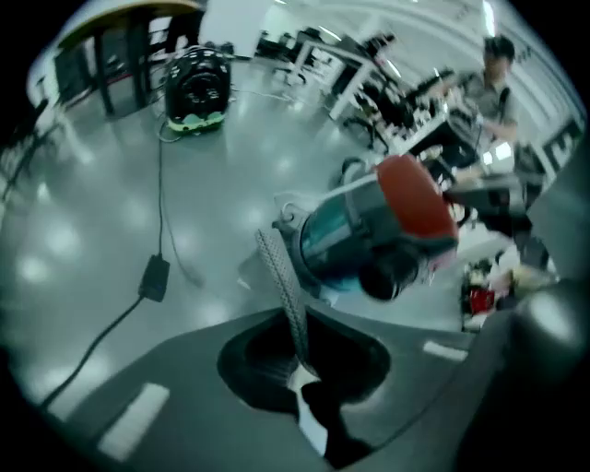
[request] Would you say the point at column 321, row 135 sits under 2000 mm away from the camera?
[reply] Yes.
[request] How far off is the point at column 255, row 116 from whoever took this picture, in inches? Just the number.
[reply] 29.1
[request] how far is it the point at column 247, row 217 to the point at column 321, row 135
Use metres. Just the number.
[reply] 0.942
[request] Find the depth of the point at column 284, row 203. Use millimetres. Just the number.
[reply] 564
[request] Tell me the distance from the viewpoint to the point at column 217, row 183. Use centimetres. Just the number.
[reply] 48.0
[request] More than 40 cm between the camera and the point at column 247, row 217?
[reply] Yes.
